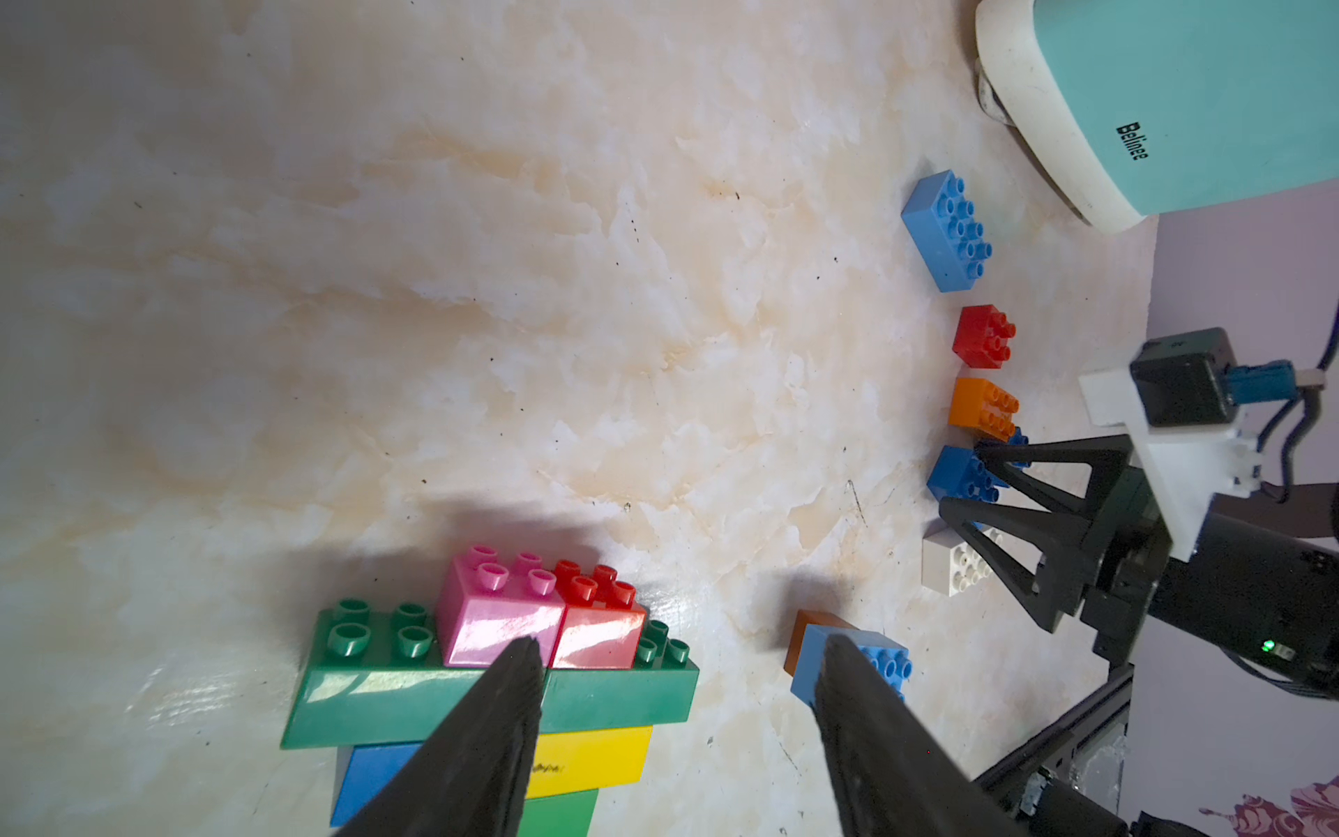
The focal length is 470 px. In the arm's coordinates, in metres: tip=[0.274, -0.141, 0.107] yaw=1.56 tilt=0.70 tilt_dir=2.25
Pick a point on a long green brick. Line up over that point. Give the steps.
Long green brick: pixel (376, 694)
Spot straight below the gripper: (537, 536)
Gap right in the picture ≈ -0.052 m
Gap up in the picture ≈ -0.022 m
Picture right, in the arm's axes = (cos(yaw), sin(yaw)) = (cos(1.56), sin(1.56)) = (0.011, 1.000)
Picture up, in the arm's axes = (-sin(yaw), cos(yaw)) = (-1.000, 0.011)
Move = gap right × picture right + gap up × picture up = -0.052 × (0.011, 1.000) + (-0.022) × (-1.000, 0.011) = (0.021, -0.052) m
Goal = tip + move = (0.274, -0.141) + (0.021, -0.052) = (0.295, -0.193) m
Length of the move = √(0.021² + (-0.052)²) = 0.056 m
Lined up to begin with (within 0.02 m)? 0.056 ≥ 0.02, so no
